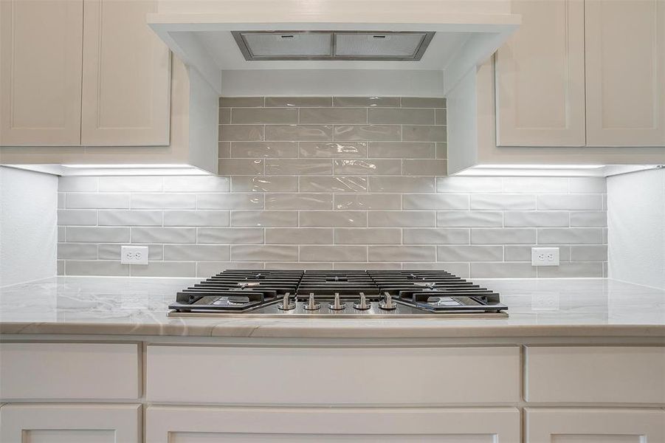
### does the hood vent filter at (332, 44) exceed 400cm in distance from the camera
no

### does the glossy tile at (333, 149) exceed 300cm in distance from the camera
no

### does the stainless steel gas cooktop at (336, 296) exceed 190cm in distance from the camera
no

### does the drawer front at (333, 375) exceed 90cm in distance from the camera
yes

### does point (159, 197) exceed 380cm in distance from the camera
no

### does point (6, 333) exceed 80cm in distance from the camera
yes

